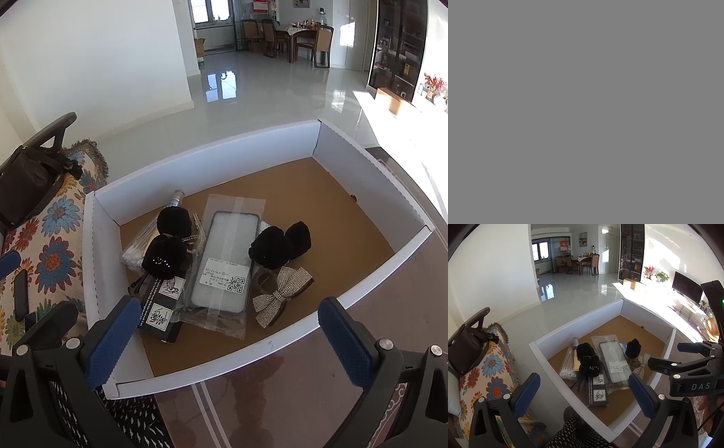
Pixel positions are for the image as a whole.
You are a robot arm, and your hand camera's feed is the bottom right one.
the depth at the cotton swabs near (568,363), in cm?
Approximately 32 cm.
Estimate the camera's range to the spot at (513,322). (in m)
Roughly 1.48 m from the viewpoint.
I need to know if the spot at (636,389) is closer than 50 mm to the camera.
nope
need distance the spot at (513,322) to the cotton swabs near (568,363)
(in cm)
They're about 167 cm apart.
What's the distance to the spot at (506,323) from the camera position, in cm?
It's about 147 cm away.
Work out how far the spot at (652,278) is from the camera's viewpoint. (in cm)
That's 205 cm.
